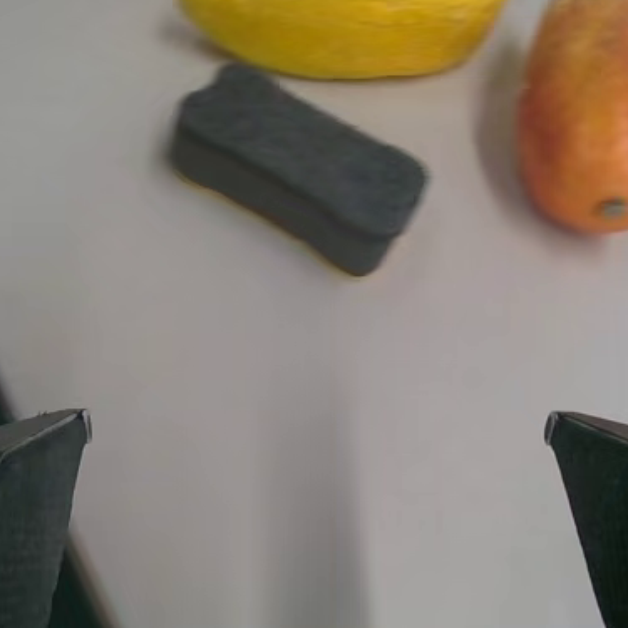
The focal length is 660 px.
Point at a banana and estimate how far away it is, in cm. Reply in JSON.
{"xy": [339, 25], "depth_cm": 22.9}
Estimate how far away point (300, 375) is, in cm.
20.0
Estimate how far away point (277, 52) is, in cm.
23.7
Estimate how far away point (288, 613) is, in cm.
16.4
